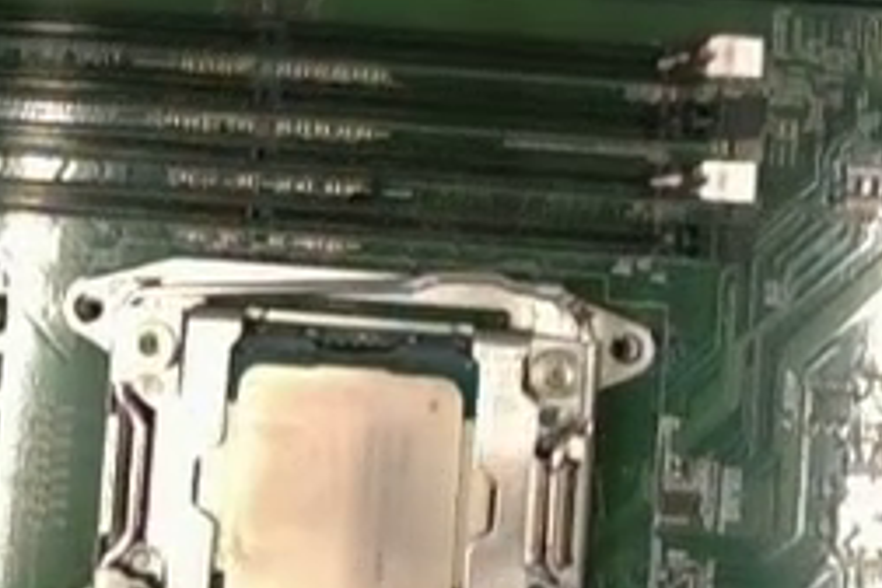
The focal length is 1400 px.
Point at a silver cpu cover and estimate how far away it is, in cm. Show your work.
Position in the image: (348, 456)
Endpoints: (104, 474), (586, 503)
Apparent span = √((586 - 104)² + (503 - 474)²) = 483 px
True span ≈ 8.2 cm
Depth = focal length · true span / apparent span = 1400 · 8.2 / 483 = 23.8 cm
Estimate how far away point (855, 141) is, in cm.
24.3
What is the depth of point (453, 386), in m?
0.23
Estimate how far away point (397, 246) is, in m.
0.24
